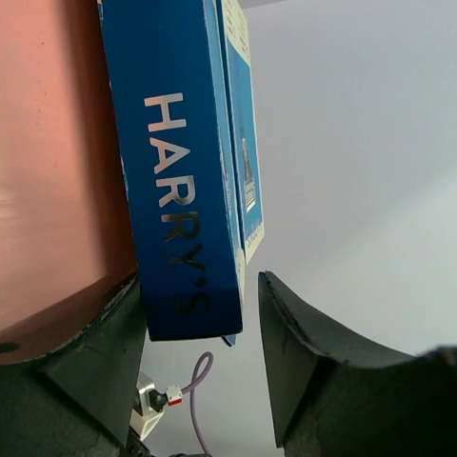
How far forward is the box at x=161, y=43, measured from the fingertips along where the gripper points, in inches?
1.3 in.
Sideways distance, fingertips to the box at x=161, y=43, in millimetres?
13 mm to the left.
